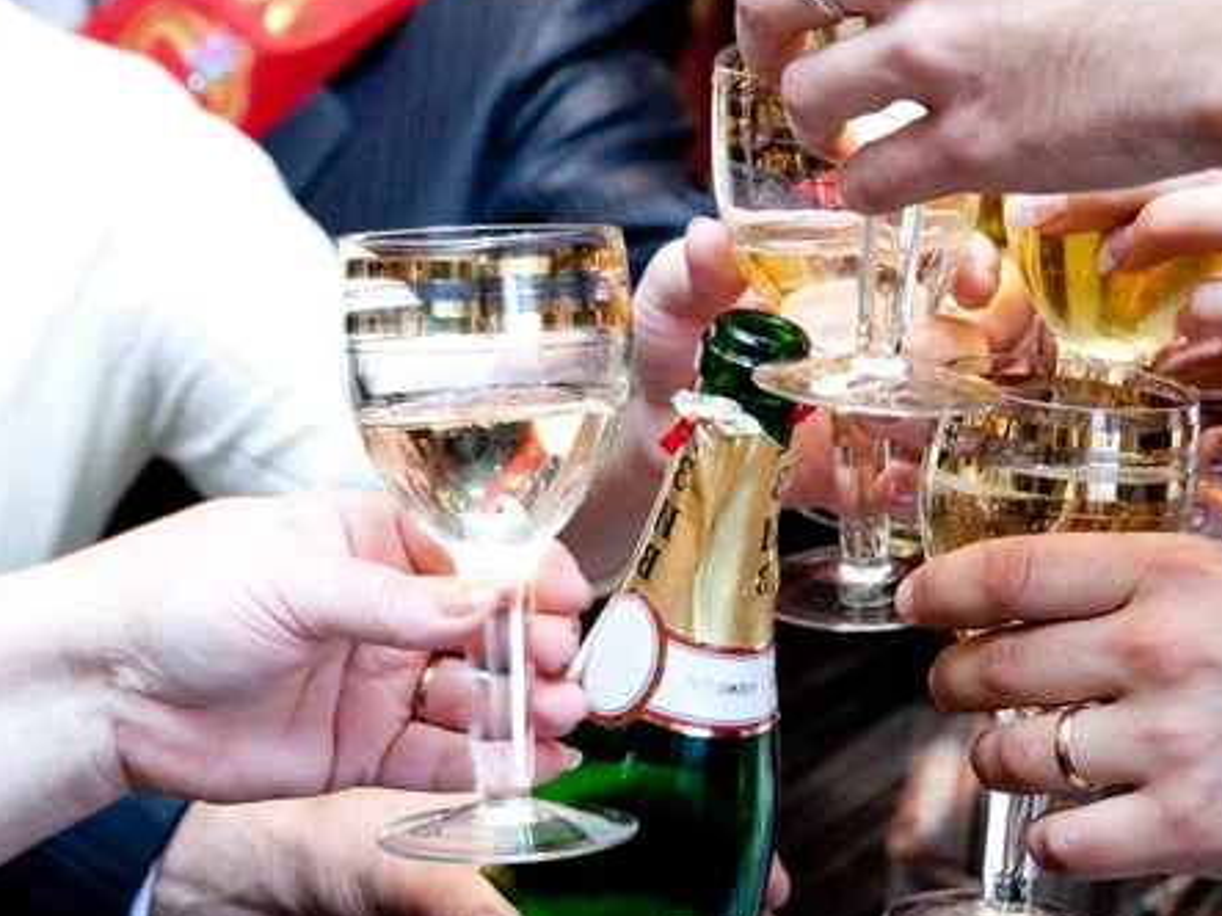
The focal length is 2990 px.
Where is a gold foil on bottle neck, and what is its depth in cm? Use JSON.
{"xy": [715, 531], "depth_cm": 74.6}
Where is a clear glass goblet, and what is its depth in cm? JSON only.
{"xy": [900, 230], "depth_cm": 72.1}
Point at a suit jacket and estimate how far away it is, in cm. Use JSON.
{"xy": [470, 53], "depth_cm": 135.8}
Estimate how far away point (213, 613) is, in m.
0.71
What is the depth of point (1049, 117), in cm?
63.7
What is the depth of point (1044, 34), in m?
0.63
